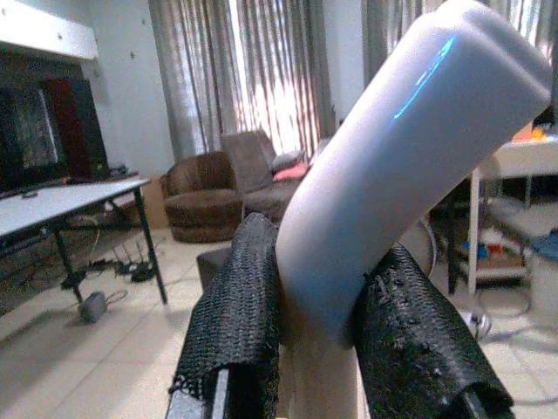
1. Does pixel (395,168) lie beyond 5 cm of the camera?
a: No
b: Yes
b
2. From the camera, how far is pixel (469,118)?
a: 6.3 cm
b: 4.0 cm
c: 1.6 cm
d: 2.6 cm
a
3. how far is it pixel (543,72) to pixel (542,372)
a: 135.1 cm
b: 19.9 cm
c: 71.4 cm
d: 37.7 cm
a
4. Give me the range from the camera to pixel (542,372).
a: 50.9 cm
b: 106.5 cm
b
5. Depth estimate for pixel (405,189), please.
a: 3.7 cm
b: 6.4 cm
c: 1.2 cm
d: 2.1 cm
b
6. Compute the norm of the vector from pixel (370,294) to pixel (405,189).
2.1 cm
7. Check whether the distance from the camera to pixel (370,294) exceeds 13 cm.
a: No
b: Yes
a
